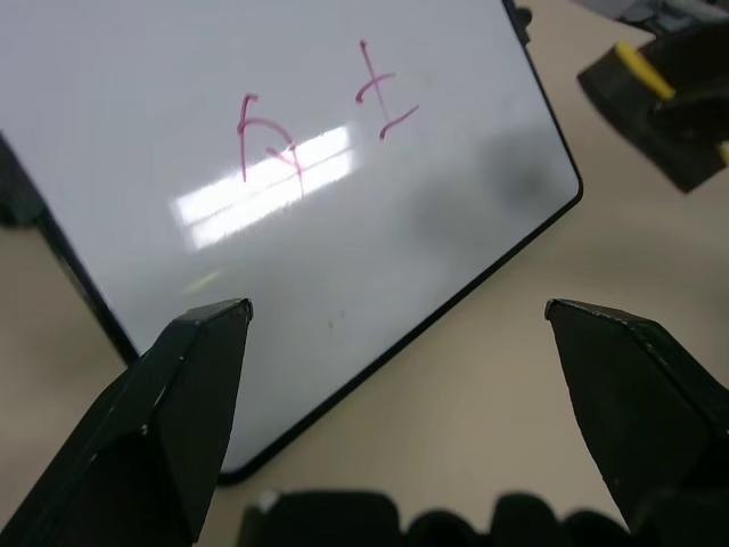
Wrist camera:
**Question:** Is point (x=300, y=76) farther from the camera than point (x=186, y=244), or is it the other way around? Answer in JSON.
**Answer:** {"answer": "point (x=300, y=76)"}

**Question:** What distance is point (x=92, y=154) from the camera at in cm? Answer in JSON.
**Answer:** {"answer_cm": 14.9}

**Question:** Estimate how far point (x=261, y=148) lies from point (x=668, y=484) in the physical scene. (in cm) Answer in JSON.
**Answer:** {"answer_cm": 16.6}

